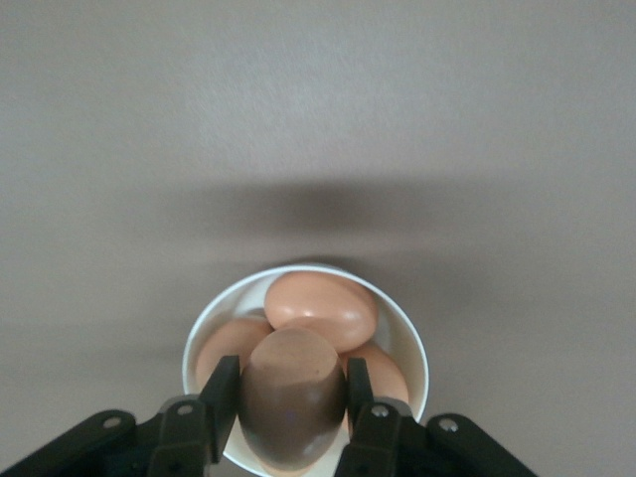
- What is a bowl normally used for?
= A bowl is normally used to hold or serve food.
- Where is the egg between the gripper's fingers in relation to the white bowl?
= Over the bowl, among other eggs
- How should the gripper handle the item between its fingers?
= Hold it gently and steadily, because the shell can crack if squeezed or dropped.
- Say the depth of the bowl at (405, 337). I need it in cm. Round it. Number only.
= 19
